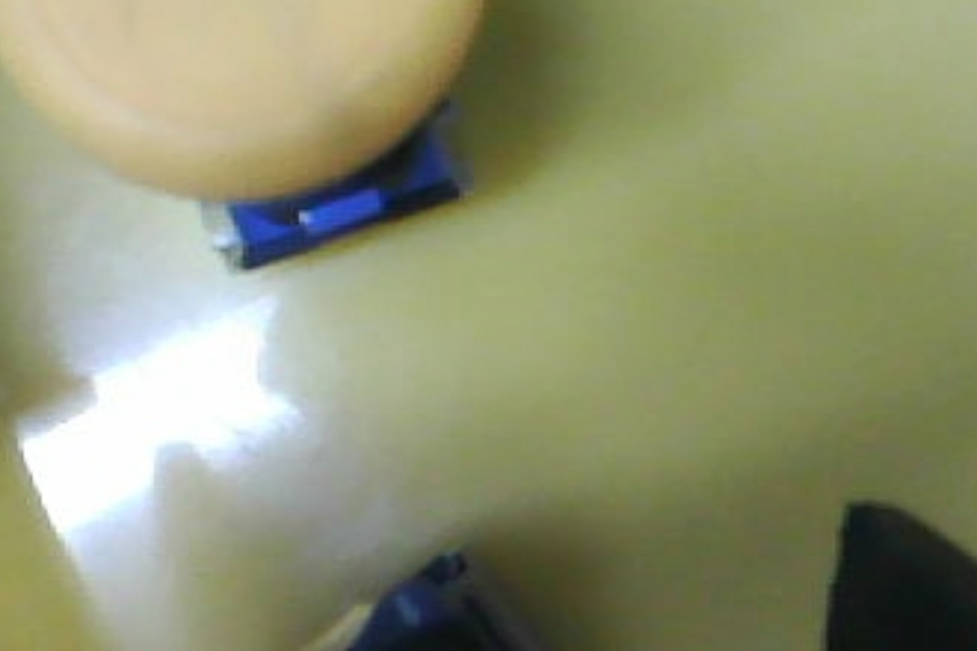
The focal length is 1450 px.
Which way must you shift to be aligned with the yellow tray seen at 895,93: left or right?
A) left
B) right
B) right

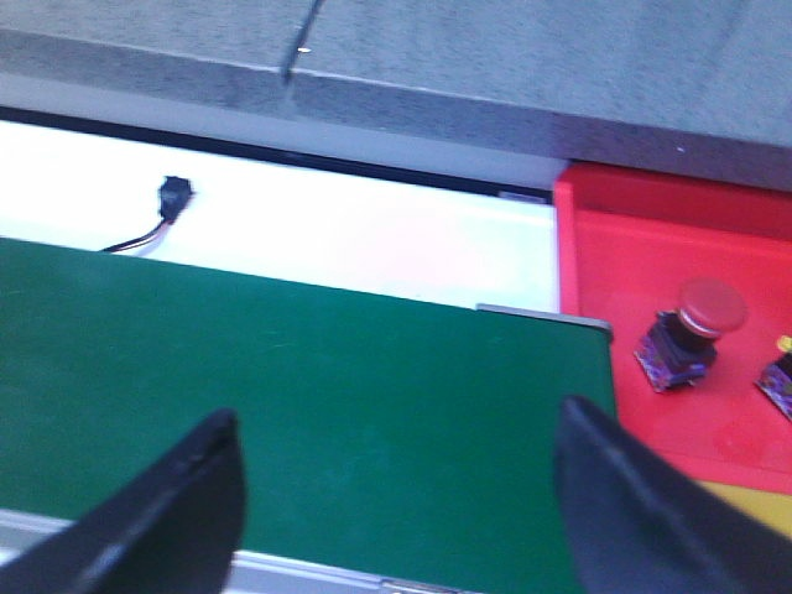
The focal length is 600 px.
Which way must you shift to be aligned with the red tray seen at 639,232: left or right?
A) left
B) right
B) right

